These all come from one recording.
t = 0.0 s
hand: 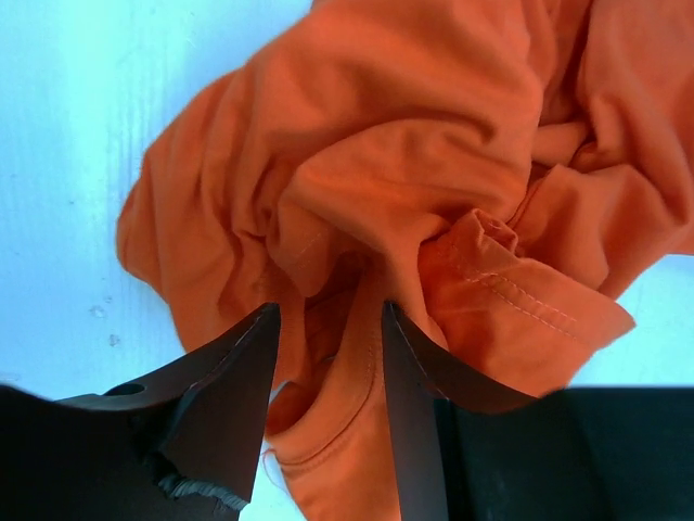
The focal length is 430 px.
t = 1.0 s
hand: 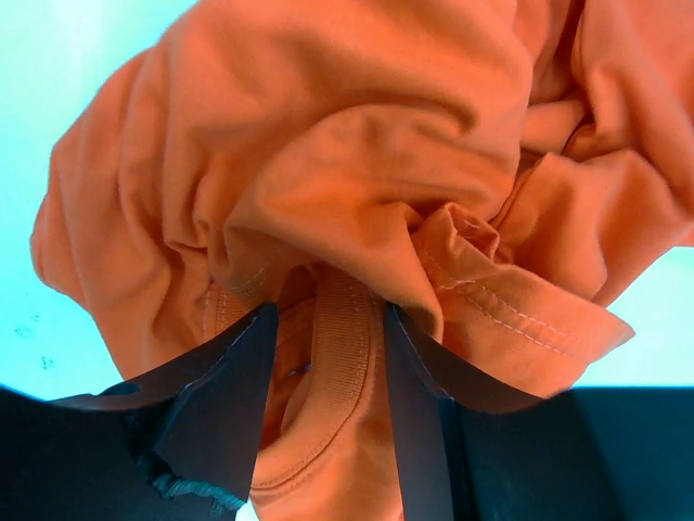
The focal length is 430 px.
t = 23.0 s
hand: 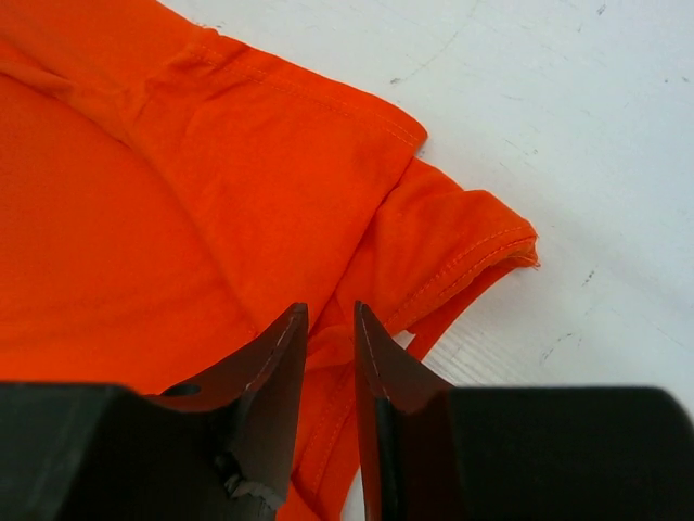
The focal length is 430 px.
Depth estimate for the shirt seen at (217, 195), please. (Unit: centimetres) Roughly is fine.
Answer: It's 24 cm away.
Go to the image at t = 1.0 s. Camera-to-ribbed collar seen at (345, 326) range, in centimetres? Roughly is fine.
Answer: 14 cm or so.
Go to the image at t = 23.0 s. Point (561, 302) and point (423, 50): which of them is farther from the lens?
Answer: Point (423, 50).
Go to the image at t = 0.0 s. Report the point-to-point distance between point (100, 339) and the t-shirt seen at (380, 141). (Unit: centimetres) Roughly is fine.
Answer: Around 16 cm.
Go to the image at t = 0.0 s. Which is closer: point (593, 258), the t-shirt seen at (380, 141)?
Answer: It's the t-shirt seen at (380, 141).
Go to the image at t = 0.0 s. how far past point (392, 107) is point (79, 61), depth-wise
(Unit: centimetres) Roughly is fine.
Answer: Roughly 4 cm farther from the camera.
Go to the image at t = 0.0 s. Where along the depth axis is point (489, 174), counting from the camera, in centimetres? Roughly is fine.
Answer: Around 16 cm.
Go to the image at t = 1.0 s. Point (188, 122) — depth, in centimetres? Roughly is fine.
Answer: It's roughly 11 cm from the lens.
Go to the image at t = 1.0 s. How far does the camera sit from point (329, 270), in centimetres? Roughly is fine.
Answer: It's roughly 14 cm from the lens.
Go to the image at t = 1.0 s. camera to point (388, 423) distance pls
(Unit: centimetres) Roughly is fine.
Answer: Its depth is about 15 cm.
